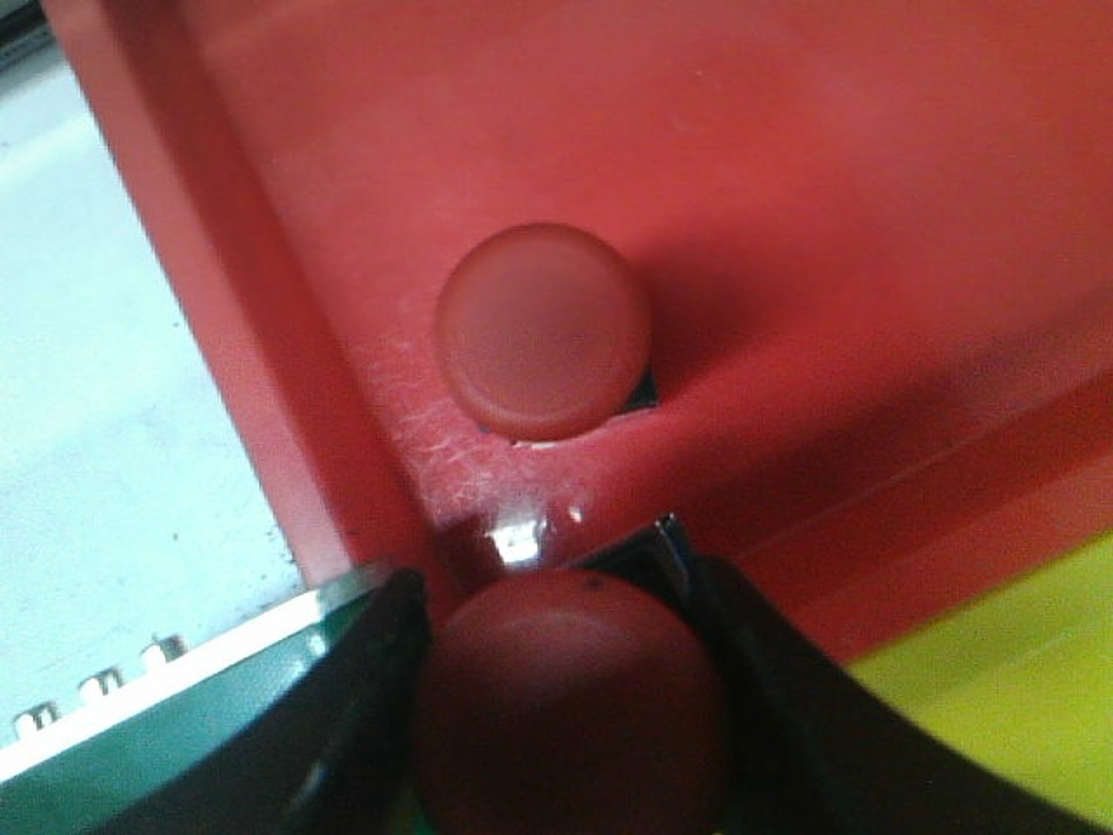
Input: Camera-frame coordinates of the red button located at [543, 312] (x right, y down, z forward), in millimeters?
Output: -1, -15, 152
